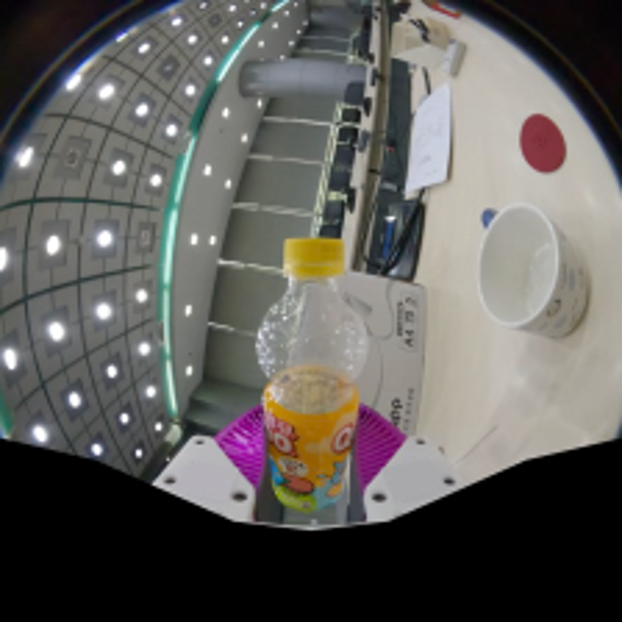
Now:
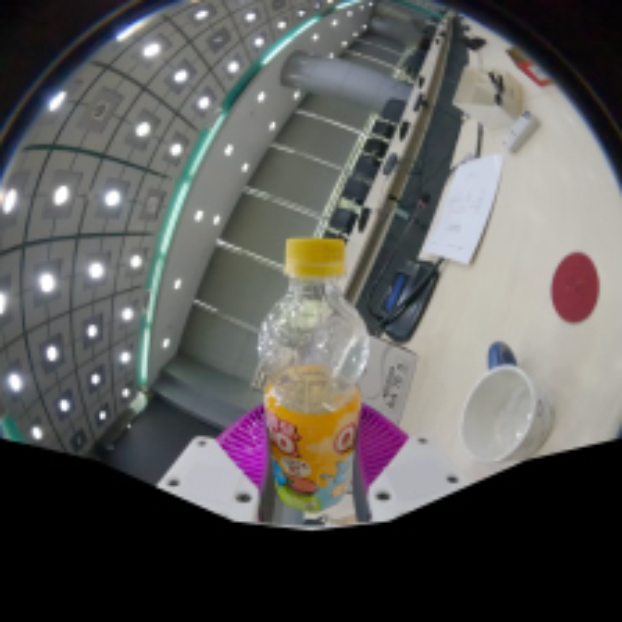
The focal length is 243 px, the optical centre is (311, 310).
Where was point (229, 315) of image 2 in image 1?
[247, 330]
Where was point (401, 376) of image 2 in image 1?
[411, 310]
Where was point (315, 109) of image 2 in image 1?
[281, 113]
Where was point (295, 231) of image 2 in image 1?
[291, 233]
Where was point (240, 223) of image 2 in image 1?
[236, 239]
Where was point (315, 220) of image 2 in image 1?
[308, 219]
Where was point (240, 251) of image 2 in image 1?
[243, 266]
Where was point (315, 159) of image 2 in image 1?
[294, 160]
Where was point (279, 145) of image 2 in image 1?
[256, 155]
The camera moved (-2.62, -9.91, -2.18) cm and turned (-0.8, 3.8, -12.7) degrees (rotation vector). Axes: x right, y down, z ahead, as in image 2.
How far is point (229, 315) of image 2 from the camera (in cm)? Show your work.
Same point in image 1: (247, 330)
Lens distortion: small
Corrected for the turn = (247, 330) rotated by (0.8, -3.8, 12.7) degrees = (227, 310)
Parallax in y = 310 - 315 = -5 px, too small to triangulate
Estimated depth: about 505.4 cm
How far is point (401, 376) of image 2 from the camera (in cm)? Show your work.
Same point in image 1: (411, 310)
Lens distortion: too large to triangulate
Estimated depth: about 45.0 cm
